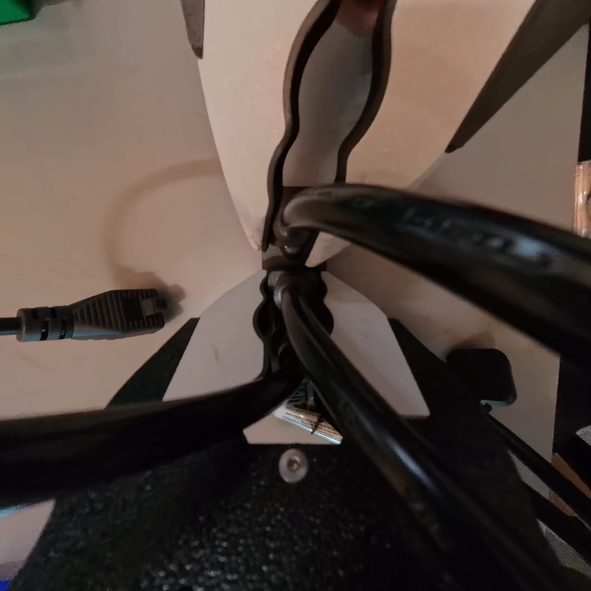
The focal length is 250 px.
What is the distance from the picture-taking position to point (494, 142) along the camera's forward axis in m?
0.151

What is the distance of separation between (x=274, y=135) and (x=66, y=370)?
0.760ft

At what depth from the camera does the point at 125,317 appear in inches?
5.88

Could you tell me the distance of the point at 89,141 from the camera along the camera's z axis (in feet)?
0.508

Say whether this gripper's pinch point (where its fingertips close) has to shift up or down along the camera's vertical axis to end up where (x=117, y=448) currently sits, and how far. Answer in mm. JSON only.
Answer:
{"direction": "down", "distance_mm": 35}

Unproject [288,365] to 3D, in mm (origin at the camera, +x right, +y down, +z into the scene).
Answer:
(-2, 23, 80)

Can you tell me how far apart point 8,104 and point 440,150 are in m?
0.241

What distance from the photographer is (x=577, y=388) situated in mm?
207

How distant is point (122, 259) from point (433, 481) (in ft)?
0.658

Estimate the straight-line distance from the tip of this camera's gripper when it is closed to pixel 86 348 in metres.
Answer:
0.170

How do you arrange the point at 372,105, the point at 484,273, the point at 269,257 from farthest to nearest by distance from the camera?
the point at 269,257, the point at 372,105, the point at 484,273

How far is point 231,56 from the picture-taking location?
0.202 feet

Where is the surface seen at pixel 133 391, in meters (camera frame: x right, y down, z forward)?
(-0.044, 0.026, 0.067)

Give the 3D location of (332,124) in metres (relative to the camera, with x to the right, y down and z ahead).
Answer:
(0.023, -0.104, 0.151)

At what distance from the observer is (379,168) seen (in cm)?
7.2

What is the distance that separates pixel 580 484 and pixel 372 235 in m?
0.573

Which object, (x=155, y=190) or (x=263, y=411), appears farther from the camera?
(x=155, y=190)

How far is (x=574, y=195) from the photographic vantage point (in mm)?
156

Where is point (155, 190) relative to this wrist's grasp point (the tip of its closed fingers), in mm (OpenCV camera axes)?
(-90, -57, 18)

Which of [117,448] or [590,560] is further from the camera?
[590,560]

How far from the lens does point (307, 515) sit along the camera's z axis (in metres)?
0.043

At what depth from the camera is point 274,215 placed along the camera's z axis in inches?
3.52

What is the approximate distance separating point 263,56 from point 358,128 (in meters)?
0.030

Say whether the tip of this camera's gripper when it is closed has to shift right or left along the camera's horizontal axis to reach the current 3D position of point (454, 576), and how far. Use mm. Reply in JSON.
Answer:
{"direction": "right", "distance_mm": 24}

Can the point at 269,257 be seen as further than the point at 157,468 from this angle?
Yes

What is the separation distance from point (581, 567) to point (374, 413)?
395mm

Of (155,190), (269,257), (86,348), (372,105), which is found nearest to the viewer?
(372,105)
